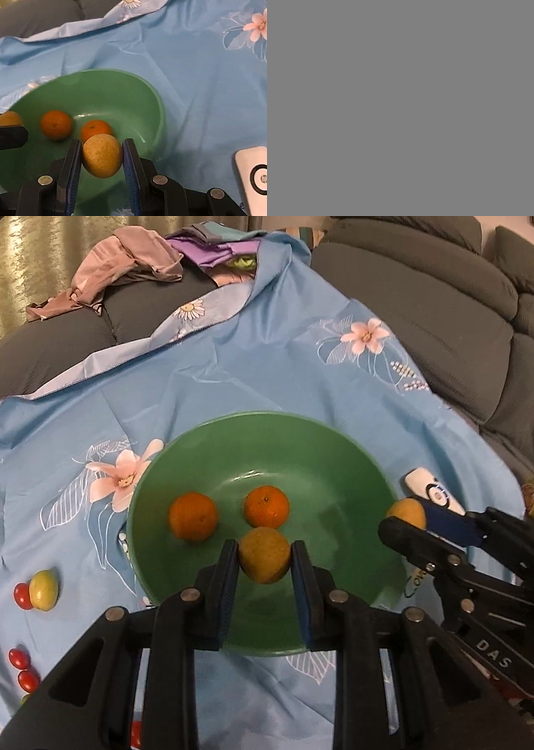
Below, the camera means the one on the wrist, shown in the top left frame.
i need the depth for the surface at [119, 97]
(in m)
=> 0.266
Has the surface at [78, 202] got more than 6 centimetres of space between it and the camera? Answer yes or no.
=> Yes
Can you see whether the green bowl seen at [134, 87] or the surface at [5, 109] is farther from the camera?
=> surface at [5, 109]
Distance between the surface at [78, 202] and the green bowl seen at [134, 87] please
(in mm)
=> 158
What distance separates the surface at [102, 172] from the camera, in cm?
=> 10.4
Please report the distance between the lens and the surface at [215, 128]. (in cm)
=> 25.7
